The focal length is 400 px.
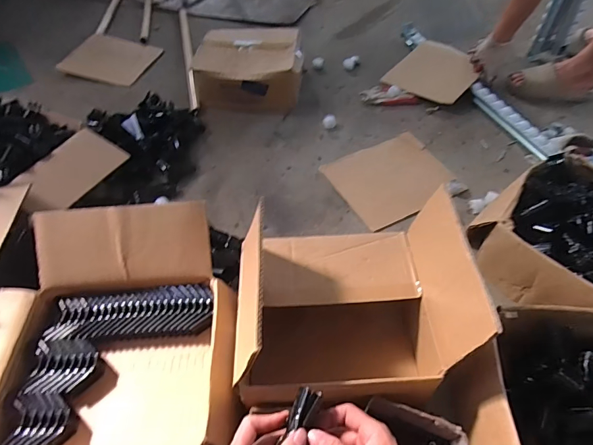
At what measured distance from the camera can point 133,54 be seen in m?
1.437

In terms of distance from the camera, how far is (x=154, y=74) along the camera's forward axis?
1383 millimetres

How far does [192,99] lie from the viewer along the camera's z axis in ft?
4.202

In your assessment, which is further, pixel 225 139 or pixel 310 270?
pixel 225 139

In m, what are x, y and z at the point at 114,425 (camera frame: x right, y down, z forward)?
(-0.281, 0.313, 0.610)

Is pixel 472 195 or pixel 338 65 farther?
pixel 338 65

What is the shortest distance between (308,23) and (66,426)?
1.533 m

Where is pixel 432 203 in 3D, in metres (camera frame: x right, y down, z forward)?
(0.228, -0.031, 0.662)

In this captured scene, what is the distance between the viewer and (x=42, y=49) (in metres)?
1.488

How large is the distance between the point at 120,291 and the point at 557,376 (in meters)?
0.729

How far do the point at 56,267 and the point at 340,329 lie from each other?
20.93 inches

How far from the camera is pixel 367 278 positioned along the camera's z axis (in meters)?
0.707

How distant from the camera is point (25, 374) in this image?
64.1cm

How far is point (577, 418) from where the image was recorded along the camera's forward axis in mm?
573

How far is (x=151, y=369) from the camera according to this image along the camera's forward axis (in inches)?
26.07

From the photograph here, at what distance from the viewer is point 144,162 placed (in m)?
1.078

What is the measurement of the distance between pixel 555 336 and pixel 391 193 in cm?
47.5

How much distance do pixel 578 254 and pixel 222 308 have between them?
26.06 inches

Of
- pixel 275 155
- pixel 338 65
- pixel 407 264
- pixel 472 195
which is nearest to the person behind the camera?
pixel 407 264

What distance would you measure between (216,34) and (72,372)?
41.37 inches

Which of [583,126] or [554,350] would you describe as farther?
[583,126]

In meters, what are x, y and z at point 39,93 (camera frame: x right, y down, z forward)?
(-0.878, -0.442, 1.352)

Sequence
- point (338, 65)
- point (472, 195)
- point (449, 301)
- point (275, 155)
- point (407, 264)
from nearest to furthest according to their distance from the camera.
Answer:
point (449, 301)
point (407, 264)
point (472, 195)
point (275, 155)
point (338, 65)
